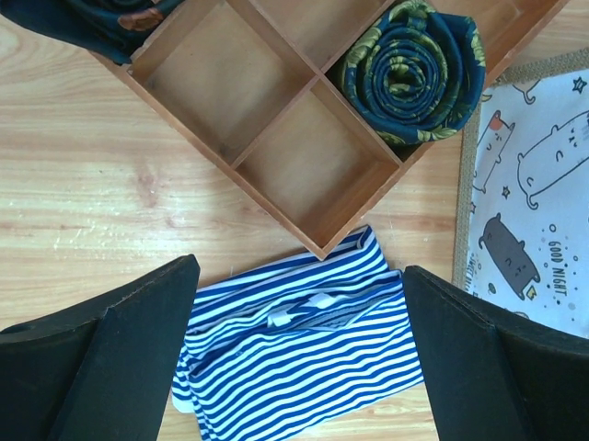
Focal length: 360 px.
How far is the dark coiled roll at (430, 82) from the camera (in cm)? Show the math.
Actual size ≈ 8.5 cm
Endpoints: (374, 23), (467, 121)
Size in pixels = √((467 - 374)² + (121 - 23)²) = 135 px
Depth = focal length × actual size / size in pixels = 360 × 8.5 / 135 = 22.7 cm
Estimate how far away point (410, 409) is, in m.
0.359
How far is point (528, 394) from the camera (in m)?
0.067
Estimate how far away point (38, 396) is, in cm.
6.2
